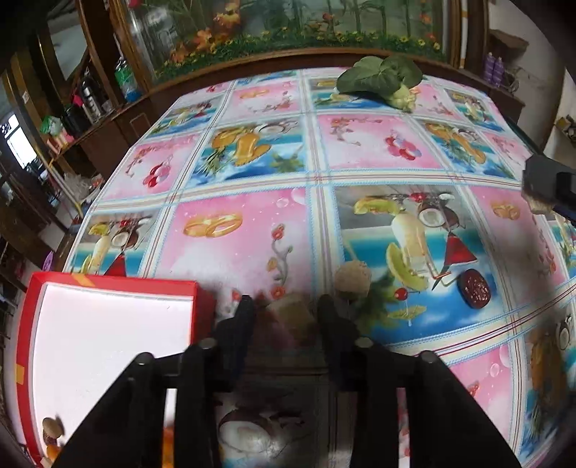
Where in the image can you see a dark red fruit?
[475, 288]

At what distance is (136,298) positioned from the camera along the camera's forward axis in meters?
0.135

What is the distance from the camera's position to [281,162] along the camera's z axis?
20.6 centimetres

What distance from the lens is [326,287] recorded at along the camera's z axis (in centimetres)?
13.3

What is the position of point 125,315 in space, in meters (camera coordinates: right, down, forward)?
(-0.120, 0.054, 0.129)

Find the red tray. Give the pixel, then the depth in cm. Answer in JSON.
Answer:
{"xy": [108, 346], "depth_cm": 11.5}

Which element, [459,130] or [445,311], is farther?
[459,130]

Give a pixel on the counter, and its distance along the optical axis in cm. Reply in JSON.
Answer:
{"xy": [360, 173], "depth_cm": 18.5}

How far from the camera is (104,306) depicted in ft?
0.435

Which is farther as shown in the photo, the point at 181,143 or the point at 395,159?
the point at 181,143

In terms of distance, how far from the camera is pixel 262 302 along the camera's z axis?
0.440 ft

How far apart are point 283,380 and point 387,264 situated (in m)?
0.097

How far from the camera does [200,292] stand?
0.115 meters

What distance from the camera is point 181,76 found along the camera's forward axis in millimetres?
847

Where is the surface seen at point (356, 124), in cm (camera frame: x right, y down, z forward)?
(8.8, -14.8, 23.7)

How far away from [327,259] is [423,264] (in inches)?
2.69

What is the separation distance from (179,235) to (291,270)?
10.2 cm

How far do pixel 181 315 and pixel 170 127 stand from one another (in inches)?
13.24

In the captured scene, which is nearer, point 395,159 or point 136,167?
point 395,159

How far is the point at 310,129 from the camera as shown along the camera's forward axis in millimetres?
239
